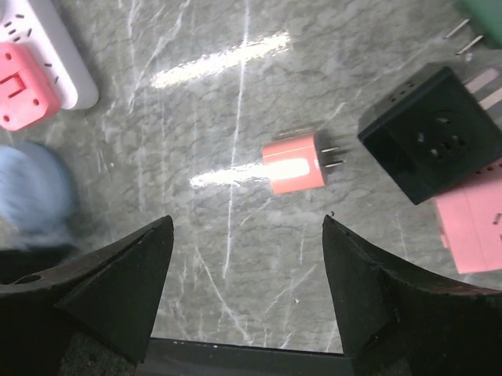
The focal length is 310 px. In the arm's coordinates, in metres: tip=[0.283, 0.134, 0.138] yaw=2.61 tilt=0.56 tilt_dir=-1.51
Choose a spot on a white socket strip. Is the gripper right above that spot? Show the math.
White socket strip: pixel (30, 23)
Where the gripper would land: (294, 161)
Offset right in the image ~ -0.230 m
Offset up in the image ~ 0.100 m
Image right, in the arm's axes = (cos(yaw), sin(yaw)) = (cos(2.61), sin(2.61)) = (-0.862, 0.507)
Image up, in the arm's axes = (-sin(yaw), cos(yaw)) = (-0.507, -0.862)
Move = offset right * image right + offset up * image up = -0.230 * (-0.862, 0.507) + 0.100 * (-0.507, -0.862) = (0.148, -0.203) m
Goal = tip + move = (0.283, 0.134) + (0.148, -0.203) = (0.431, -0.069) m
Distance to move = sqrt(0.148**2 + (-0.203)**2) = 0.251 m
Lined up (within 0.02 m)? 0.251 >= 0.02, so no
